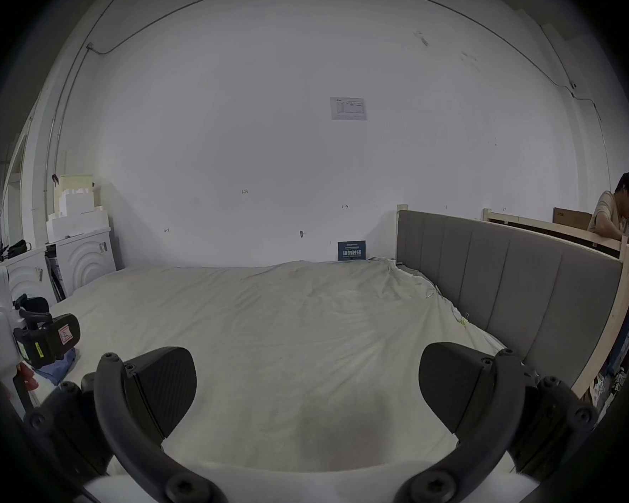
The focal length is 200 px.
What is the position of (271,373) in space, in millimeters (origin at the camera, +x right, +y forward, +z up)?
(-98, 403, -281)

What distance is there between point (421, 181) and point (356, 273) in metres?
0.782

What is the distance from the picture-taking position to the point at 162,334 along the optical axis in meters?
0.486

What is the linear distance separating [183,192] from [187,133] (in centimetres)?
41.1

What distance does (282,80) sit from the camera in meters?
0.976

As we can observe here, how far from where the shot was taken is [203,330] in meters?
0.539

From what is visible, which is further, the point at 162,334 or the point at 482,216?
the point at 482,216

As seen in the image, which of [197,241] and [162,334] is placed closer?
[162,334]

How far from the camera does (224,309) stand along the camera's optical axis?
672 mm

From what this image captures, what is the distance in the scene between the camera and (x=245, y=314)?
648 mm

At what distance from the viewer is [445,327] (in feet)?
1.551

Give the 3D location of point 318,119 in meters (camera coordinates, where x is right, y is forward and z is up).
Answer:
(0.028, 1.058, 0.806)

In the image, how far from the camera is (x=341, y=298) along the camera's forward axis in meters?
0.738

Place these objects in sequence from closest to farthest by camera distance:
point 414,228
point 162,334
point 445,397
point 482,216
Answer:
point 445,397, point 162,334, point 414,228, point 482,216

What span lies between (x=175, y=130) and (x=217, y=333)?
137.3 centimetres

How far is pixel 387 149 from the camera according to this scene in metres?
1.112

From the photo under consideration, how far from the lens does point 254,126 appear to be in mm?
1056

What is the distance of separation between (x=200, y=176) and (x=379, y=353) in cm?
134.8

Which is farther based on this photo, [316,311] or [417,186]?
[417,186]

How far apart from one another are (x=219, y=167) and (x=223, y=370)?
1.149 m

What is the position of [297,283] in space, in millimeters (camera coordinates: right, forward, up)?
(-76, 900, -143)

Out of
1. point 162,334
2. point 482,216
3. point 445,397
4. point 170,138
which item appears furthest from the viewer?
point 482,216

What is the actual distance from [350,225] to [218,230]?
84.5 cm
